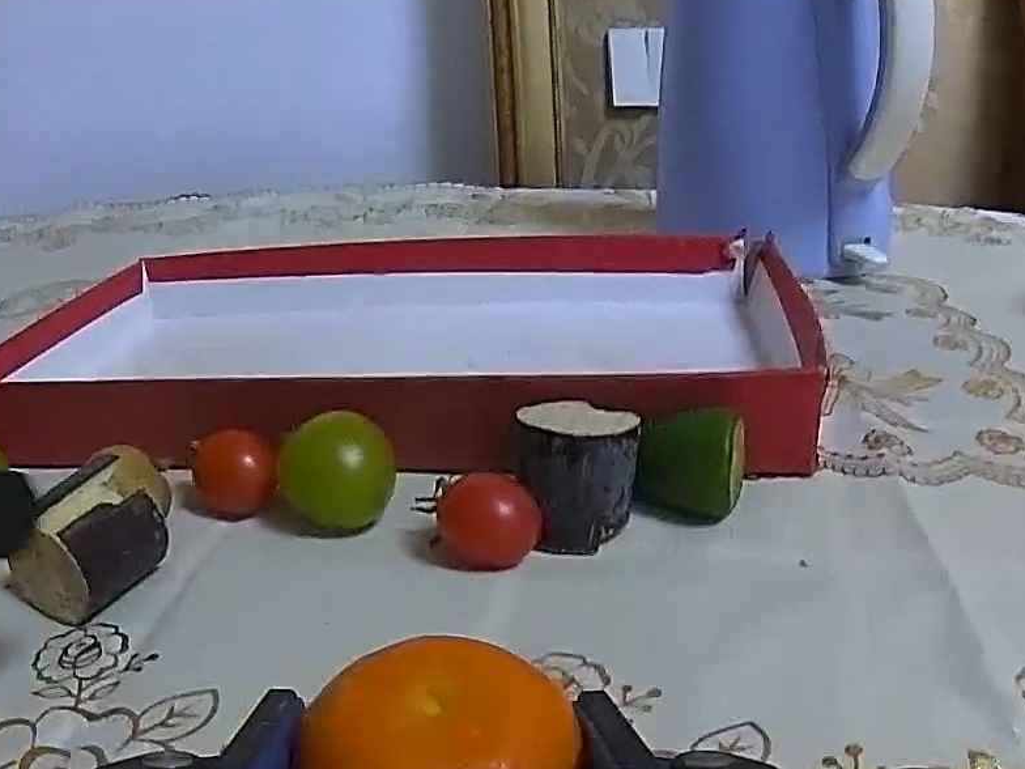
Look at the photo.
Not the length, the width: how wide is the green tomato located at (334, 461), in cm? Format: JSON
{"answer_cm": 3.4}
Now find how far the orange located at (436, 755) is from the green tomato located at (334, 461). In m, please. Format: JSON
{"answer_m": 0.171}
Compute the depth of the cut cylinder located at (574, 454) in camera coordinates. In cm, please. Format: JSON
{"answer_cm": 26.2}
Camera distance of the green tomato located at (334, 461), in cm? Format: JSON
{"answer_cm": 27.8}
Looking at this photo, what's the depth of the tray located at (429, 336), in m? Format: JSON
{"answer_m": 0.443}
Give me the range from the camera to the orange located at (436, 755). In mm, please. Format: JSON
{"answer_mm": 114}
